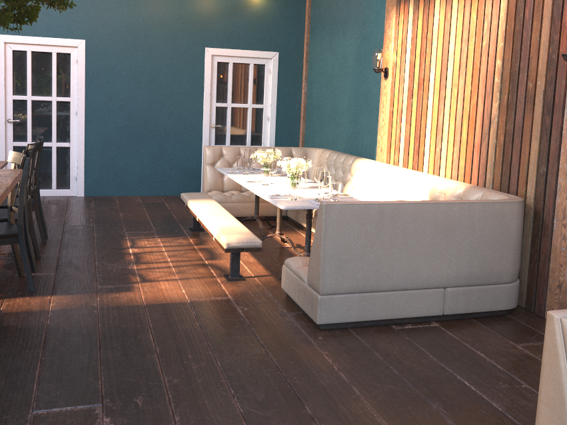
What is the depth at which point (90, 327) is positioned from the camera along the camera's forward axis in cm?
383

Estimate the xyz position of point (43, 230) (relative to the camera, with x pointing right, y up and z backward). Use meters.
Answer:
(-2.43, -0.18, -5.91)

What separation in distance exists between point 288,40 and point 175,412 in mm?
6980

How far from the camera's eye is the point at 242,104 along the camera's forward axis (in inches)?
349

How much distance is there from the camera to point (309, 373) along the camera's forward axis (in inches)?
133

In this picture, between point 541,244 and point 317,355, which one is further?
point 541,244

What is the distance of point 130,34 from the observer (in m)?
8.11

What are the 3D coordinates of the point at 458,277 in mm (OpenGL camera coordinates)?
(1219, -449, -4227)

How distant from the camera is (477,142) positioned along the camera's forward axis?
5.07 m

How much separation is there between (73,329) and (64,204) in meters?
4.29

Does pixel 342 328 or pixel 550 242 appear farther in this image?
pixel 550 242

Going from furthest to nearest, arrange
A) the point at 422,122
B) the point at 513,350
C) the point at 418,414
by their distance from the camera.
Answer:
the point at 422,122 > the point at 513,350 > the point at 418,414

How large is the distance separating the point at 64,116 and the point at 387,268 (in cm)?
582

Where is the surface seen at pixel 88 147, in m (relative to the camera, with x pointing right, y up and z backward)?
(-2.77, 0.92, -8.25)

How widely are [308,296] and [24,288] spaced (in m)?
2.18

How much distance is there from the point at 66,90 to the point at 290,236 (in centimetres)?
398

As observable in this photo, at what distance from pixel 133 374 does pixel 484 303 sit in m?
2.51

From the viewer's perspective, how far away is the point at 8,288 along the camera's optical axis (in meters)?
4.48

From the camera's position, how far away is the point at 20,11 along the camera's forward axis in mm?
3477

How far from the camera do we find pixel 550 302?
4396mm

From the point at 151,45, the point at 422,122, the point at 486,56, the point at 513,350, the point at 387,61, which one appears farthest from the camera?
the point at 151,45

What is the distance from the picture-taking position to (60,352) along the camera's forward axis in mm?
3454

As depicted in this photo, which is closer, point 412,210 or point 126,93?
point 412,210
